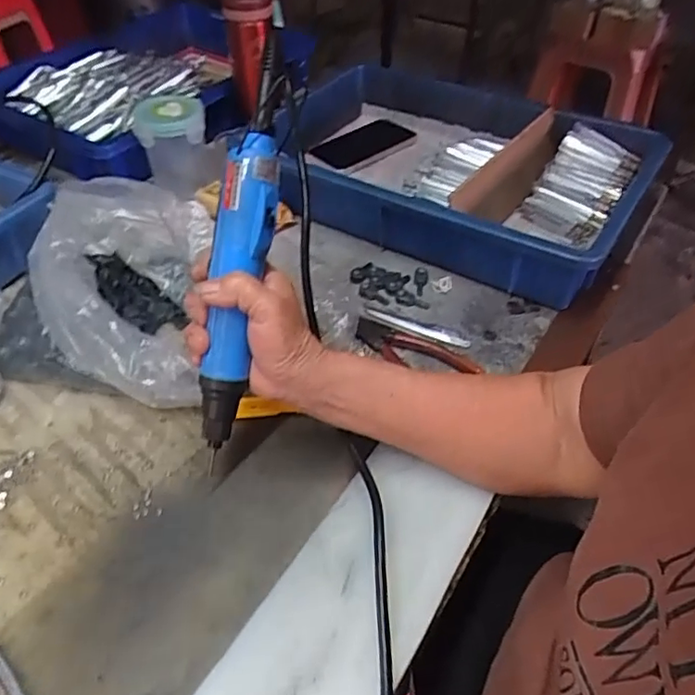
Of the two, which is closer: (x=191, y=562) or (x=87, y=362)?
(x=191, y=562)

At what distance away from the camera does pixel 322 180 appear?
0.596 metres

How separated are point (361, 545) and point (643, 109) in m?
1.377

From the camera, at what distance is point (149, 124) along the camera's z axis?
2.056 feet

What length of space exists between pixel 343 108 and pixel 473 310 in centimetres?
35.0

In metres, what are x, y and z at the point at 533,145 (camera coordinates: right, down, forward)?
(0.200, -0.218, 0.635)

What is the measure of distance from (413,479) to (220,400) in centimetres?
14.8

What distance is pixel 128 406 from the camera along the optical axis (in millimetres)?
488

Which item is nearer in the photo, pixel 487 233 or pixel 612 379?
pixel 612 379

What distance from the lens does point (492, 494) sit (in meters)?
0.415

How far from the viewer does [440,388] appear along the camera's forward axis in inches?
15.63

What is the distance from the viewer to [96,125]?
701 mm

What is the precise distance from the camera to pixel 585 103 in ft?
5.183

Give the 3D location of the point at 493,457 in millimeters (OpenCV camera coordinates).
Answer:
(97, 73, 393)

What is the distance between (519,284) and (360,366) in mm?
229

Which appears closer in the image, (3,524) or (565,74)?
(3,524)

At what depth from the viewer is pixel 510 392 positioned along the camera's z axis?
398mm

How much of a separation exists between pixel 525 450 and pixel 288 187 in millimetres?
385

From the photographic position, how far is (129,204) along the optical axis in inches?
20.55

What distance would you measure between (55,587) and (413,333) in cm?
34.0

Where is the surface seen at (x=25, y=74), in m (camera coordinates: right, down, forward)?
(-0.433, -0.367, 0.791)

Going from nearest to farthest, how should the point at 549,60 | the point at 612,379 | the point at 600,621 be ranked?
1. the point at 600,621
2. the point at 612,379
3. the point at 549,60

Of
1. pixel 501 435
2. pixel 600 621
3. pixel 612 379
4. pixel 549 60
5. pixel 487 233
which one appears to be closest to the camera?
pixel 600 621
